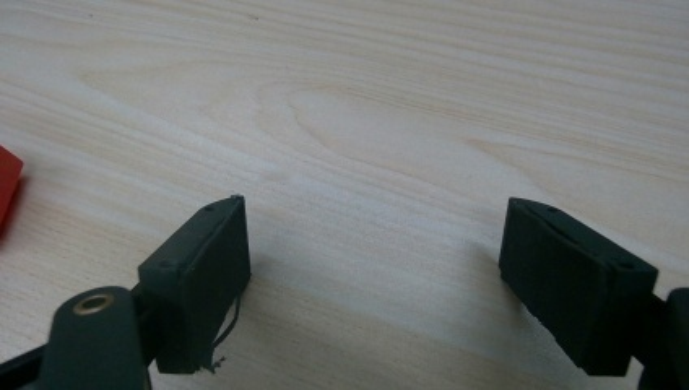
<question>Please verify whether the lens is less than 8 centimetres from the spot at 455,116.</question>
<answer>no</answer>
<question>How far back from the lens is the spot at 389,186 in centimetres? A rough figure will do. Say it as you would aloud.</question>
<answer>twelve centimetres</answer>
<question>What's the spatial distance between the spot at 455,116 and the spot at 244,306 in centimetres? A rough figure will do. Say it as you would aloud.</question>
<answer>ten centimetres</answer>
